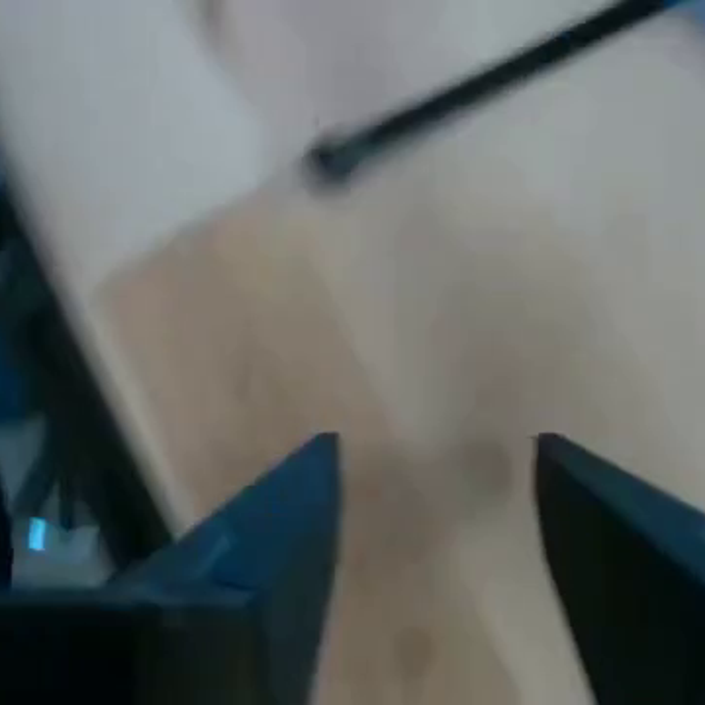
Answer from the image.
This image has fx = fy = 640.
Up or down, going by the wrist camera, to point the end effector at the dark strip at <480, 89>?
up
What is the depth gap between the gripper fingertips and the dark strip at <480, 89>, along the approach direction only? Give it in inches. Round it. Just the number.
1
